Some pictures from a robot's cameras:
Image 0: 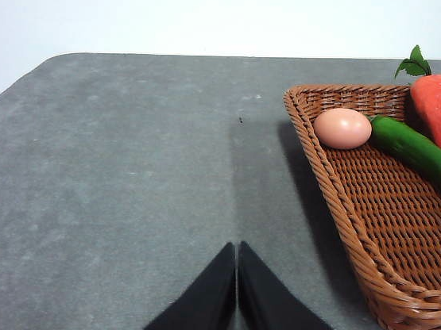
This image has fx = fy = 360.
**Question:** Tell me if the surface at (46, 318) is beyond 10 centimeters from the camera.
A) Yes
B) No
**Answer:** A

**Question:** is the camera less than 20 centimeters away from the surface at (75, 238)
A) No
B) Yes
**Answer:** A

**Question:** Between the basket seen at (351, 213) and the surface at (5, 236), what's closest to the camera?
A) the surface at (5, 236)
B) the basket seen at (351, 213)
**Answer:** B

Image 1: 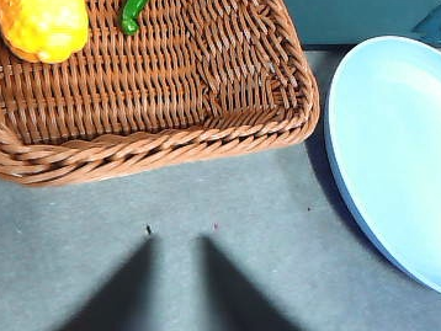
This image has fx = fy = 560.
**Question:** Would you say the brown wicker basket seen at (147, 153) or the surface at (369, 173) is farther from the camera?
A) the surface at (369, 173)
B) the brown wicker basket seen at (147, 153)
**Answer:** A

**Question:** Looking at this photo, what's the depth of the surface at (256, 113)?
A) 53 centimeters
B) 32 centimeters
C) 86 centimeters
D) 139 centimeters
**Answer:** B

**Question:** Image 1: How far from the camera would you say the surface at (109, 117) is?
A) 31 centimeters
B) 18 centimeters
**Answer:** A

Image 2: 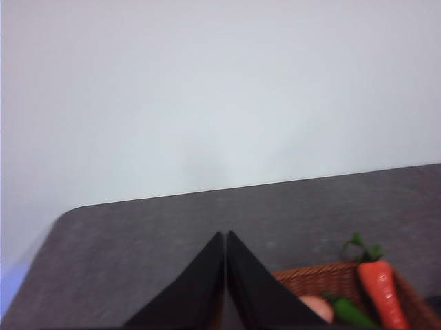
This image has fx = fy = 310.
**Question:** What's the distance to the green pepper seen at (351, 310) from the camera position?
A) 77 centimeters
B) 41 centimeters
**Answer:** B

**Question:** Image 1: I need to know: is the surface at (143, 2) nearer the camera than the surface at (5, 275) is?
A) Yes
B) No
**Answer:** B

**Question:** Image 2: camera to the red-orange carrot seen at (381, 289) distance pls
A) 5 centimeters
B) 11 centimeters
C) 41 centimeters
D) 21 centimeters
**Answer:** C

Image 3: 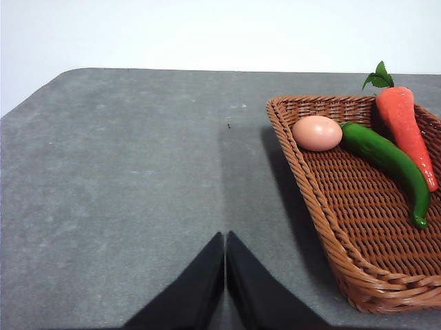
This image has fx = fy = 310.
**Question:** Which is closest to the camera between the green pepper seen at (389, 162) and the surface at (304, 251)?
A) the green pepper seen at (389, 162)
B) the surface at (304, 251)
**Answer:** B

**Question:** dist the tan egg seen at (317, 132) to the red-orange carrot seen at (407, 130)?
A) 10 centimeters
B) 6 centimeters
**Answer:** A

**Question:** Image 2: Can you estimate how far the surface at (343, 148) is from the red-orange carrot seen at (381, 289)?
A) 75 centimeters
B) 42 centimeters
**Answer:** B

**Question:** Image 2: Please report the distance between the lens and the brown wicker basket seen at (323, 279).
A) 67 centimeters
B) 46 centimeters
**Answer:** B

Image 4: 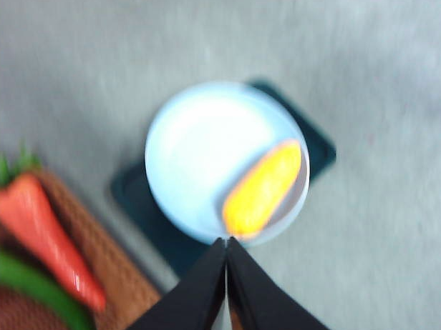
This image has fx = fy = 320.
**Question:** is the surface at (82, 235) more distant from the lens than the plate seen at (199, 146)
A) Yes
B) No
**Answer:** B

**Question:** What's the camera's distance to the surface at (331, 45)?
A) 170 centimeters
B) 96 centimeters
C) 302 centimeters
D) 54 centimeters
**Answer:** D

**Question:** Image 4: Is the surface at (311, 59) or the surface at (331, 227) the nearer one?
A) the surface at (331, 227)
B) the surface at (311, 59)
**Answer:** A

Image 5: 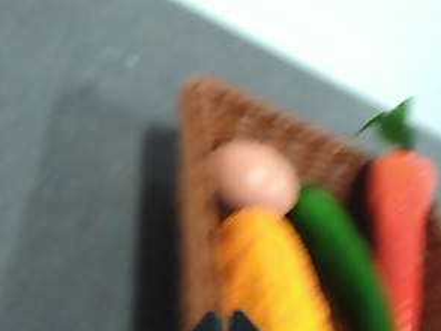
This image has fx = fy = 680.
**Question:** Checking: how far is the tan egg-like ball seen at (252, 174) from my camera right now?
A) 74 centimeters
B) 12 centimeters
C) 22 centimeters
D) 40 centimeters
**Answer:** D

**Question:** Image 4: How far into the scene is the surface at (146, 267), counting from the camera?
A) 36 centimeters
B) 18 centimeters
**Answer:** A

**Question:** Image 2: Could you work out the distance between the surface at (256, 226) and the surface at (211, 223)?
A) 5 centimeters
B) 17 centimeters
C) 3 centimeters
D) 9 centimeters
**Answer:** D

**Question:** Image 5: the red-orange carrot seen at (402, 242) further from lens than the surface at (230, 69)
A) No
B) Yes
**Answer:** A

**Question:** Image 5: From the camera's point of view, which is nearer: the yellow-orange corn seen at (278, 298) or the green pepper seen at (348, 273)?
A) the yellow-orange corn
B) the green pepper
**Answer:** A

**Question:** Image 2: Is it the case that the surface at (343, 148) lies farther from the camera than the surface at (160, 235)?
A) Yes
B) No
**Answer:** A

